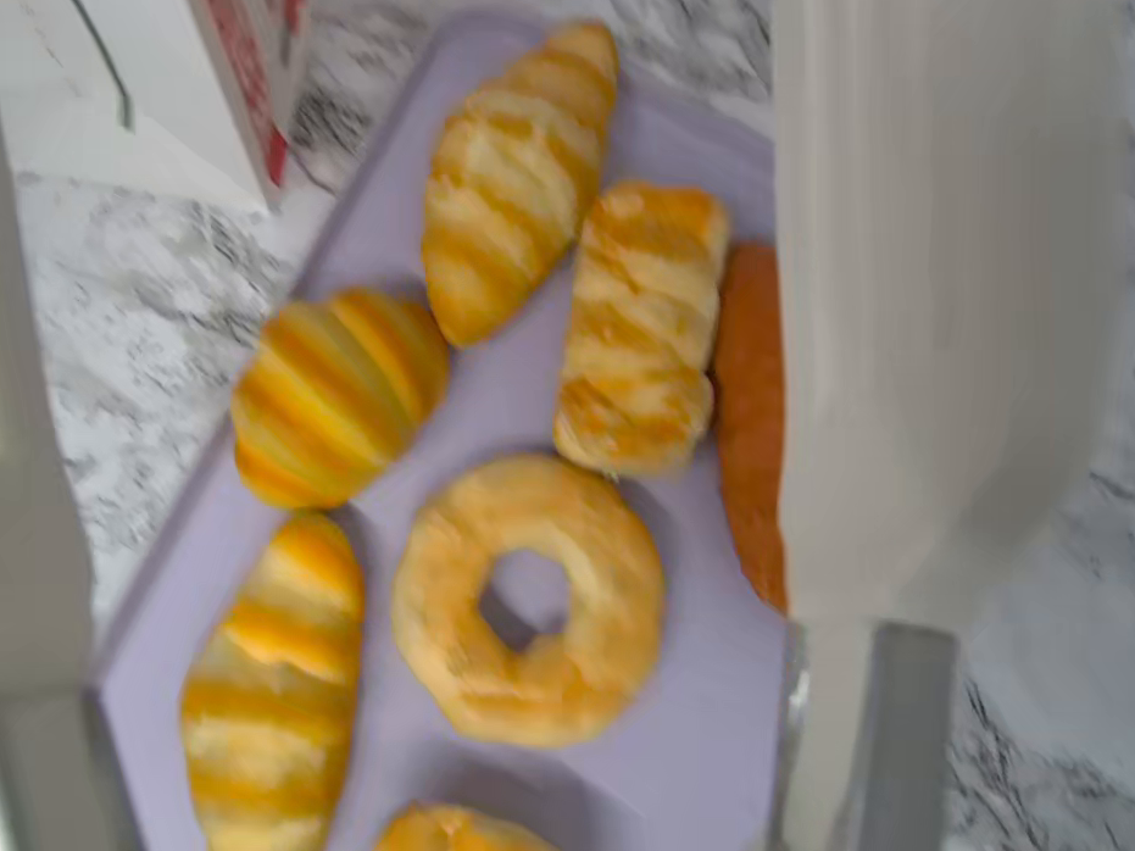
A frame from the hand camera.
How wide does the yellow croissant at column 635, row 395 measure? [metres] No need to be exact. Best guess: 0.05 m.
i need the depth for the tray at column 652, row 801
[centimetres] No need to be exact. Maybe 32 cm.
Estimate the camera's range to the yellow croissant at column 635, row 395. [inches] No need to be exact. About 12 in.
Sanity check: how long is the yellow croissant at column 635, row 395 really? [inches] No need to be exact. Best guess, 4 in.
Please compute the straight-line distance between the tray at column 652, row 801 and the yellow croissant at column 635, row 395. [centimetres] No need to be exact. It's about 15 cm.
